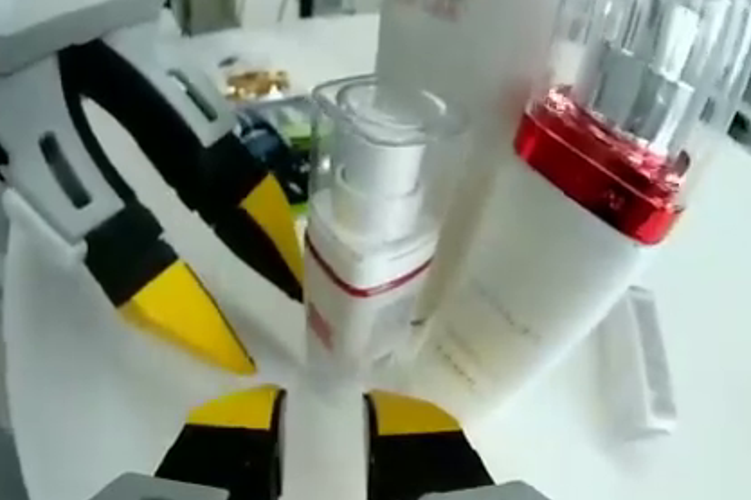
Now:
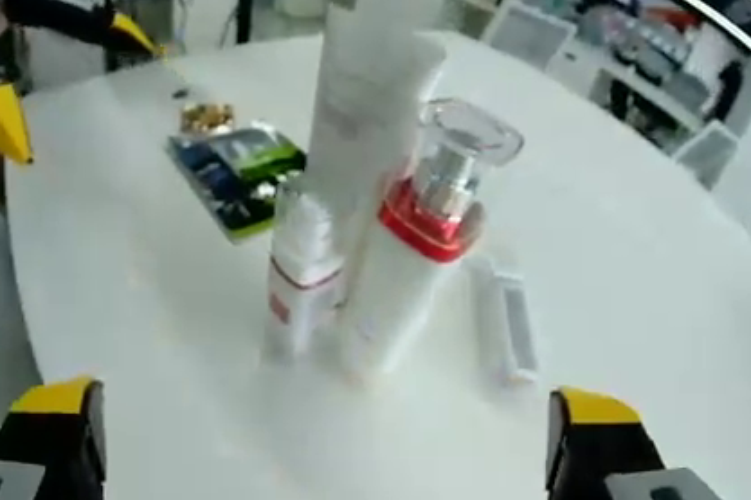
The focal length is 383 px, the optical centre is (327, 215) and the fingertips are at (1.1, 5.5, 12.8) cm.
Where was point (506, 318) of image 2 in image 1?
[638, 342]
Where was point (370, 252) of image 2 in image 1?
[486, 224]
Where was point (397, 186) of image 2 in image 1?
[546, 82]
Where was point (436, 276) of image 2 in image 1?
[624, 258]
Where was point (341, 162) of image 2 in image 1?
[432, 60]
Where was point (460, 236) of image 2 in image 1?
[668, 180]
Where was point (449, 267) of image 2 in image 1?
[648, 244]
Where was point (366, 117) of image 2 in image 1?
out of view
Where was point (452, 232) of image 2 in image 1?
[659, 173]
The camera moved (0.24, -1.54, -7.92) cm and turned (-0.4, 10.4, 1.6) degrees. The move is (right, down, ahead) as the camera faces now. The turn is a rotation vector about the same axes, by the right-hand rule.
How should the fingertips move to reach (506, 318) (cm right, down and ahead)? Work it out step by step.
Match in image 1: (638, 342)
Lens distortion: too large to triangulate
Depth by eye ≈ 23.9 cm
Right of the camera ≈ 12.4 cm
Down from the camera ≈ 7.2 cm
Offset = (right, down, depth) − fingertips = (12.4, 7.2, 23.9) − (1.1, 5.5, 12.8) = (11.3, 1.7, 11.1) cm
Between the fingers? no
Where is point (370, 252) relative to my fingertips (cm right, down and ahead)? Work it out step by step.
Match in image 1: (486, 224)
Lens distortion: too large to triangulate
Depth by eye ≈ 16.5 cm
Right of the camera = (x − centre x) × depth ÷ focal length = (370 − 327) × 16.5 ÷ 383 = 1.9 cm
Down from the camera = (y − centre y) × depth ÷ focal length = (252 − 215) × 16.5 ÷ 383 = 1.6 cm
Offset = (right, down, depth) − fingertips = (1.9, 1.6, 16.5) − (1.1, 5.5, 12.8) = (0.8, -3.9, 3.7) cm
Between the fingers? no
